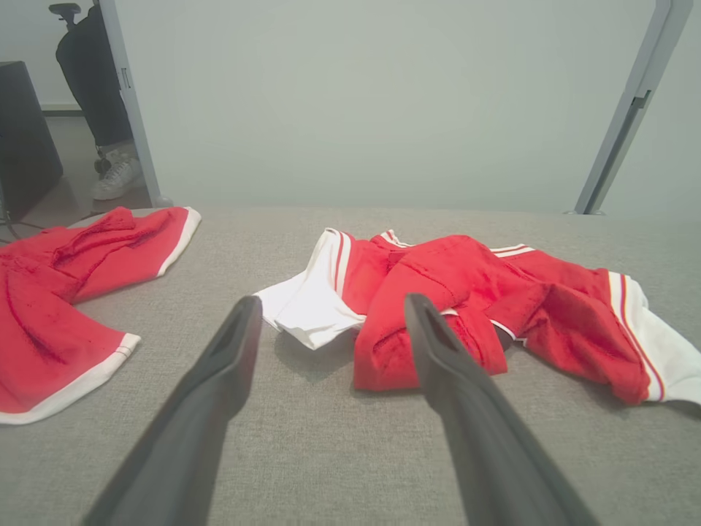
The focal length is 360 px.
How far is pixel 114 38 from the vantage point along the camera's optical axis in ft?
2.094

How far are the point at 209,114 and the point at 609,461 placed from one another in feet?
2.615

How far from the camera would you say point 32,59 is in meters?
2.057

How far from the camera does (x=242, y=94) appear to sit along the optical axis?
708 millimetres

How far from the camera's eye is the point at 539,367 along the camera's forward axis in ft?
0.883

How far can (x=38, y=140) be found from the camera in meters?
1.368

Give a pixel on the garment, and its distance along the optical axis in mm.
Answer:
(470, 307), 261 mm

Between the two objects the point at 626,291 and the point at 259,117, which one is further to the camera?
the point at 259,117

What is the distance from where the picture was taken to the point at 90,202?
1396 mm

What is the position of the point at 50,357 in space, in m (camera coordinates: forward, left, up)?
(0.247, 0.218, -0.069)

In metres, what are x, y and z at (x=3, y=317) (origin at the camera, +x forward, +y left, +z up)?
(0.248, 0.257, -0.040)

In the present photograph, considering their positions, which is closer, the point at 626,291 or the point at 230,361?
the point at 230,361

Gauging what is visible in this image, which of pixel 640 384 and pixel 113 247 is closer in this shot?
pixel 640 384

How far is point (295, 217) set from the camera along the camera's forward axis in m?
0.480

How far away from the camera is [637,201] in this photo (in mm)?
858

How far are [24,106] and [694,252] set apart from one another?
1.927 meters

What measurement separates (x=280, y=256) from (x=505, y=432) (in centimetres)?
33.9

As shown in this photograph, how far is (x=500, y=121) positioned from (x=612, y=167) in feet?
0.958
